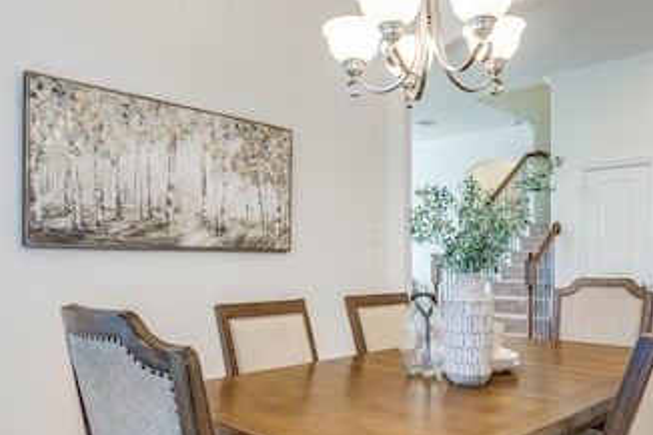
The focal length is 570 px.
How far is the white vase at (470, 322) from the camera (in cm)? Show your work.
Edge pixels: (466, 272), (466, 386)
Real size ≈ 33.2 cm
Size in the image = 386 - 272 = 114 px
Distance from the camera = focal length × real size / size in the image = 570 × 33.2 / 114 = 166.0 cm
